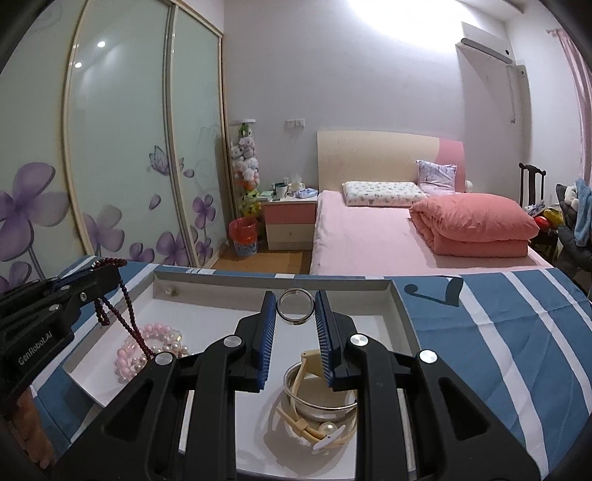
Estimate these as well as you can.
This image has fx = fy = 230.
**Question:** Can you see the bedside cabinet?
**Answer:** Yes

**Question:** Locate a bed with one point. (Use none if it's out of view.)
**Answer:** (370, 236)

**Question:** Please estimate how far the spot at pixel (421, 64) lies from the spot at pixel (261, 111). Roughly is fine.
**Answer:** It's about 168 centimetres.

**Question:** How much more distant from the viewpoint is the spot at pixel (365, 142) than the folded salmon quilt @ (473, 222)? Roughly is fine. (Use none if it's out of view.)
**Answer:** The spot at pixel (365, 142) is farther by 101 centimetres.

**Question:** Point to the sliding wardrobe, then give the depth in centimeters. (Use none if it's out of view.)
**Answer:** (128, 167), 94 centimetres

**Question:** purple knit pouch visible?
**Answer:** No

